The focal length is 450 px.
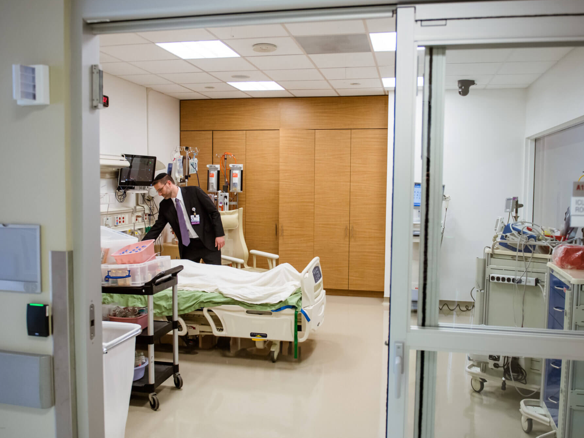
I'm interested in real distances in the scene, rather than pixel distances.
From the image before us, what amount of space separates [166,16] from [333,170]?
464 centimetres

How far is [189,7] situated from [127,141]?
413 cm

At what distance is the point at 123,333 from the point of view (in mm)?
2512

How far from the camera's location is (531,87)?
1.60 m

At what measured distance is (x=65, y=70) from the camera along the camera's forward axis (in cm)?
163

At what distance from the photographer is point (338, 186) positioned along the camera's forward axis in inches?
242

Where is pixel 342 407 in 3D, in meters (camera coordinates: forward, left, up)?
(3.11, -0.35, -1.29)

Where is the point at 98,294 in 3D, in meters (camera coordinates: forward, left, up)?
(1.75, 0.74, -0.29)

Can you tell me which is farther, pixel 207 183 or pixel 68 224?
pixel 207 183

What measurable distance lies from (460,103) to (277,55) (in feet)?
9.91

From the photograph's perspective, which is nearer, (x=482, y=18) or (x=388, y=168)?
(x=482, y=18)

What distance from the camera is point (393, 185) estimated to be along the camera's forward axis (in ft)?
4.77

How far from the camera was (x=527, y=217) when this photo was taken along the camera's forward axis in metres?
1.55

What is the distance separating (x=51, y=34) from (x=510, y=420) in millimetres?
2114

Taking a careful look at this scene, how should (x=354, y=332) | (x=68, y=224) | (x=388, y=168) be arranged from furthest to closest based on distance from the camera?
(x=388, y=168) > (x=354, y=332) > (x=68, y=224)

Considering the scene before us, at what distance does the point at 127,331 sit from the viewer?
248 centimetres

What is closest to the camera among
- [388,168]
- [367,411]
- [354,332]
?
[367,411]

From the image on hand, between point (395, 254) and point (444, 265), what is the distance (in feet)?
0.61

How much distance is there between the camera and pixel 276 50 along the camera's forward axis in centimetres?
401

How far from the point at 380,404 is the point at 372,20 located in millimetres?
2762

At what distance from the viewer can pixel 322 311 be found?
4.03m

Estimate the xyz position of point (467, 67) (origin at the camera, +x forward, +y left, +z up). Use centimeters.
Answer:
(147, -57, 50)
